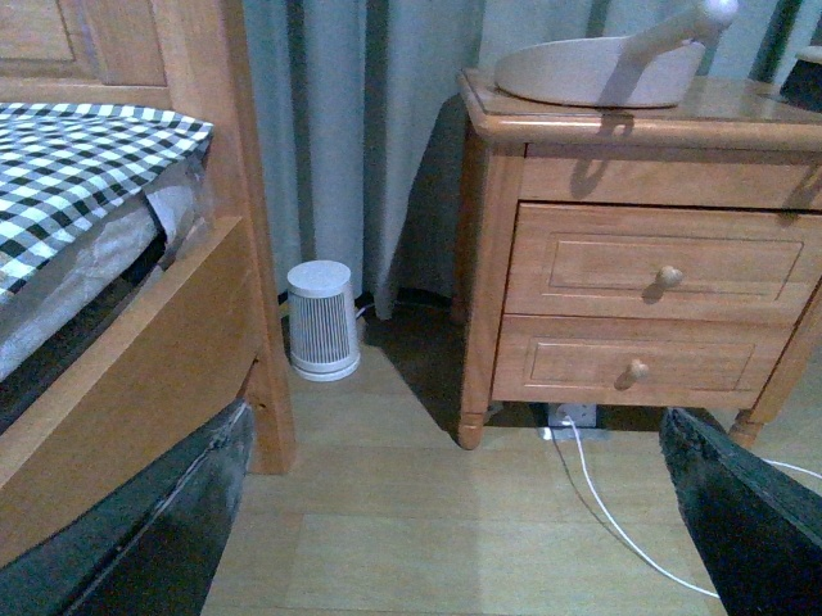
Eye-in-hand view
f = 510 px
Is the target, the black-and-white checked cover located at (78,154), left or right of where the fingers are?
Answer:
left
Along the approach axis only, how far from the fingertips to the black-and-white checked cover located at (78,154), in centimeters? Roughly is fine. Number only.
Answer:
30
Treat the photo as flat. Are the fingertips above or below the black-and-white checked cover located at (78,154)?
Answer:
below
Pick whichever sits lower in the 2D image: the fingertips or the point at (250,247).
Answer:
the fingertips
